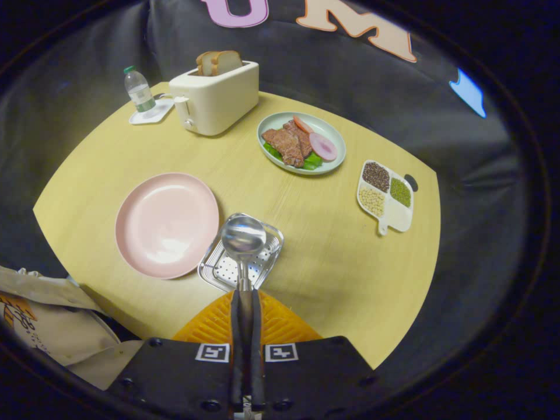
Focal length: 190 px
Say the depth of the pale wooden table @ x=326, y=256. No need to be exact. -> 0.33 m
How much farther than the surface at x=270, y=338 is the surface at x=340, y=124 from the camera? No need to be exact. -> 0.42 m
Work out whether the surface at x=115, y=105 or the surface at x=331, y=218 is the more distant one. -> the surface at x=115, y=105
